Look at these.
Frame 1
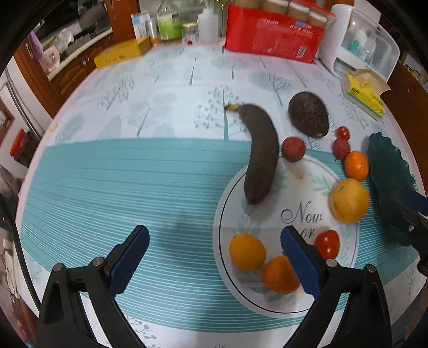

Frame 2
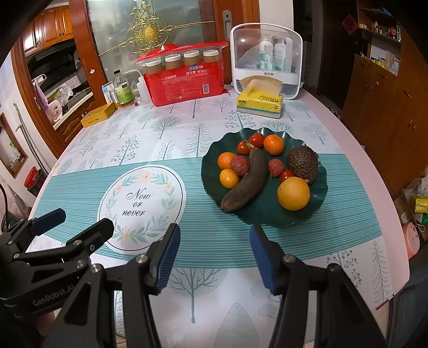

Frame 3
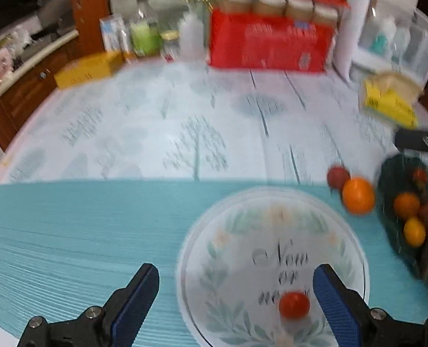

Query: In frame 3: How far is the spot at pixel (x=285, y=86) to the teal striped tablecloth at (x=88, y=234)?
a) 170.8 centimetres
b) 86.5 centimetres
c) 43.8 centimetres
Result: c
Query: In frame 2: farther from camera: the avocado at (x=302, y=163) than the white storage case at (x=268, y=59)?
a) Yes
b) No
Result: b
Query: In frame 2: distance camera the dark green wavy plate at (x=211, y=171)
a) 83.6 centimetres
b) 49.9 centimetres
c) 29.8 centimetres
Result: c
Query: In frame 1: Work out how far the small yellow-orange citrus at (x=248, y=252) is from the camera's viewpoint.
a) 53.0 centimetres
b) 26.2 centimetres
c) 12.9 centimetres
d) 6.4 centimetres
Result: c
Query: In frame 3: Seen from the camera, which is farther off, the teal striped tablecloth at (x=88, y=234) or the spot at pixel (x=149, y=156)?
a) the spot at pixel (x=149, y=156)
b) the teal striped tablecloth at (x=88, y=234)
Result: a
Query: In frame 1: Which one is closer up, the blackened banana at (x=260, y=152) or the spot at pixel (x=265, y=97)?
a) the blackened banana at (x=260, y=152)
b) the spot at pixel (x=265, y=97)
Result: a
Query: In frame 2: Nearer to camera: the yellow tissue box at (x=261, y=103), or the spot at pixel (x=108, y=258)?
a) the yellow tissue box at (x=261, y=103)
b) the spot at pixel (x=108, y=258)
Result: b
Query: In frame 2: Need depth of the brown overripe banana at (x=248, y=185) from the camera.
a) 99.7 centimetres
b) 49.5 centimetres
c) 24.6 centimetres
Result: c
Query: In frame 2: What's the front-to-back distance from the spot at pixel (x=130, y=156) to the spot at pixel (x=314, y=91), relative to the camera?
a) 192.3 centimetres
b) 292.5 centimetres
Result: a
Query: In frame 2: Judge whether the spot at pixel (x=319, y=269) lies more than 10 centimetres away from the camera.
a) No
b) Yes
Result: a
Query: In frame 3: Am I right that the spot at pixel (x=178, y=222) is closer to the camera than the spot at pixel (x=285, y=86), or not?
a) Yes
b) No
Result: a
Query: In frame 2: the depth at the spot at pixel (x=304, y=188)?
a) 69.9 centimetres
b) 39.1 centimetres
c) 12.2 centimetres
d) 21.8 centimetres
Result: d
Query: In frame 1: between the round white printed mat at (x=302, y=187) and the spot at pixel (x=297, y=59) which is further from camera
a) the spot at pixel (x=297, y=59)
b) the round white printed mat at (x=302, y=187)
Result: a
